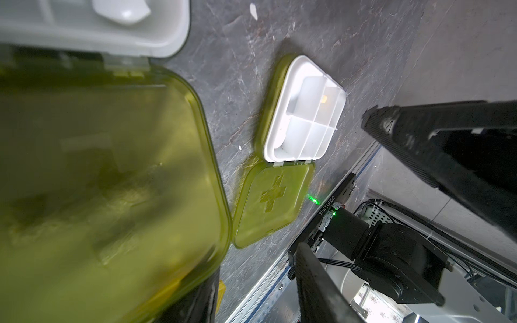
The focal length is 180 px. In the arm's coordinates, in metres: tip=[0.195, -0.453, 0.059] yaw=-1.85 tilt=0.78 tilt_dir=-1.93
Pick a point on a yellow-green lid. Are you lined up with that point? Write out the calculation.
Yellow-green lid: pixel (275, 187)
Going straight down, the gripper lands at: (212, 209)
Gap right in the image ≈ 0.062 m
Gap up in the image ≈ -0.016 m (measured in the arm's xy plane; from this camera angle, the point appears above the landing spot)
Image right, in the arm's axes = (cos(yaw), sin(yaw)) = (cos(-1.85), sin(-1.85)) = (-0.276, -0.961)
Image up, in the arm's axes = (-sin(yaw), cos(yaw)) = (0.961, -0.276)
Move = gap right · image right + gap up · image up = 0.062 · (-0.276, -0.961) + (-0.016) · (0.961, -0.276) = (-0.032, -0.055) m
Goal = tip + move = (0.195, -0.453) + (-0.032, -0.055) = (0.163, -0.508) m
Length of the move = √((-0.032)² + (-0.055)²) = 0.064 m
Lined up (within 0.02 m)? 0.064 ≥ 0.02, so no
